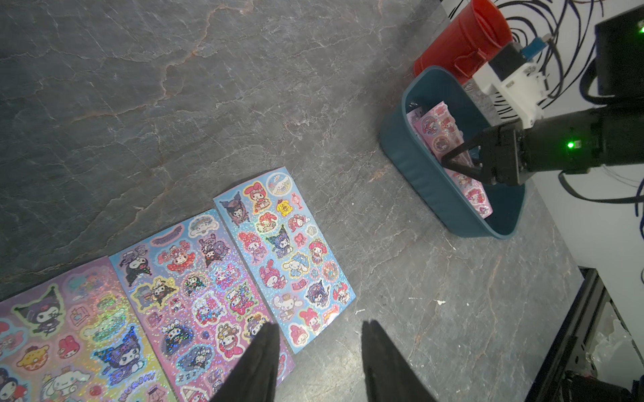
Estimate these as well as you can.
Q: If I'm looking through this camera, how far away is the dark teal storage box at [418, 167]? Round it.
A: Measured from the camera, the dark teal storage box at [418, 167] is 31 centimeters away.
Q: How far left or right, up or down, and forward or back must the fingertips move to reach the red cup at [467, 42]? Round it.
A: Expressed in the hand's own frame, the displacement to the red cup at [467, 42] is 23 centimeters to the right, 14 centimeters up and 35 centimeters forward.
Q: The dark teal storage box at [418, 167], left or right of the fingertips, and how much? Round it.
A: The side-to-side move that centers the gripper on the dark teal storage box at [418, 167] is 14 centimeters to the right.
